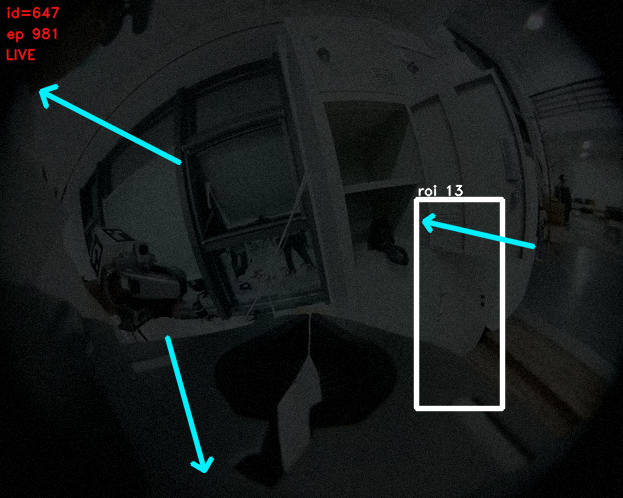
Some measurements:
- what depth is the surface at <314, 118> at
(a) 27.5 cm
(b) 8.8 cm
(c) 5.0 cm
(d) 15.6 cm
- a
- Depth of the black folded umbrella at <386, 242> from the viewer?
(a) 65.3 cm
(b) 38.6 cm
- b
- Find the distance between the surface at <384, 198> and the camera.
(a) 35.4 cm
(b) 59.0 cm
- b
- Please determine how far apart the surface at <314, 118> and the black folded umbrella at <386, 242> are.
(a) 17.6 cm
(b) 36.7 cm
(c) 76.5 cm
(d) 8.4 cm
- b
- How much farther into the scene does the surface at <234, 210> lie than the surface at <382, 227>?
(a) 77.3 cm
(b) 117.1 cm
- a
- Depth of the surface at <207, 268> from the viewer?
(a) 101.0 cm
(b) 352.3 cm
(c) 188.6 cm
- a
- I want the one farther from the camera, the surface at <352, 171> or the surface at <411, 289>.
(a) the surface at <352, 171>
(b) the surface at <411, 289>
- a
